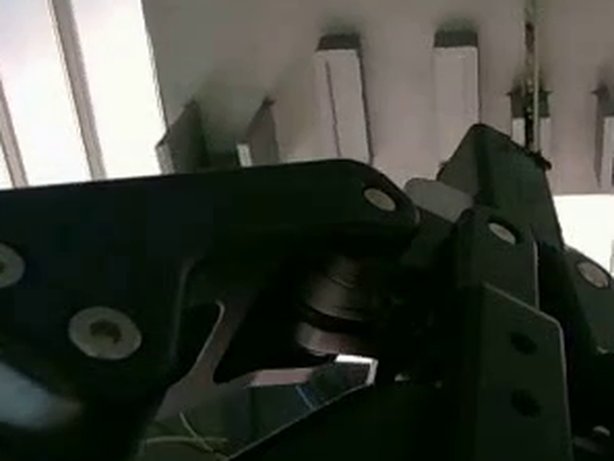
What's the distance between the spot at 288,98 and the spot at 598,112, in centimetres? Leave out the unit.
12.9
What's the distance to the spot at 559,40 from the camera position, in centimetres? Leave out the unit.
31.3
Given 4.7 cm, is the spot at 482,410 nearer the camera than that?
no
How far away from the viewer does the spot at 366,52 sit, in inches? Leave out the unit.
13.0
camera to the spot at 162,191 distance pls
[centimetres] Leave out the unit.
10.0
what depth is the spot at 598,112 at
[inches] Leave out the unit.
12.6
